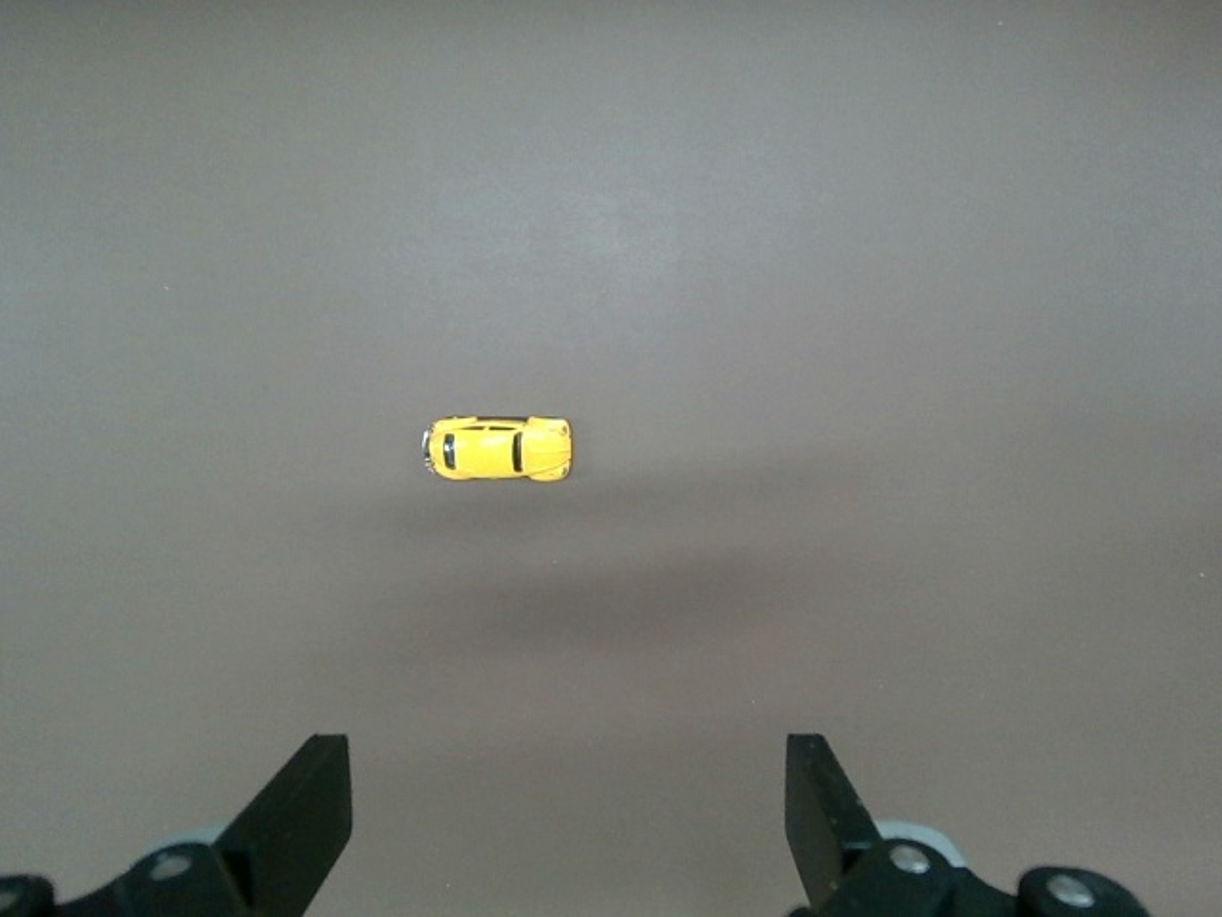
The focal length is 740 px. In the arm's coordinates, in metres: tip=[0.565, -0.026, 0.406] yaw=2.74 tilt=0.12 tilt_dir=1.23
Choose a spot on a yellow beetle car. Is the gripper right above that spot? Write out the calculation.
Yellow beetle car: at (464, 447)
Where the gripper would land: (599, 438)
Gap right in the picture ≈ -0.098 m
Gap up in the picture ≈ 0.001 m
Picture right, in the arm's axes = (cos(yaw), sin(yaw)) = (cos(2.74), sin(2.74)) = (-0.920, 0.391)
Picture up, in the arm's axes = (-sin(yaw), cos(yaw)) = (-0.391, -0.920)
Move = gap right · picture right + gap up · picture up = -0.098 · (-0.920, 0.391) + 0.001 · (-0.391, -0.920) = (0.090, -0.039) m
Target = tip + move = (0.565, -0.026) + (0.090, -0.039) = (0.655, -0.065) m
Length of the move = √(0.090² + (-0.039)²) = 0.098 m
Lined up (within 0.02 m)? 0.098 ≥ 0.02, so no
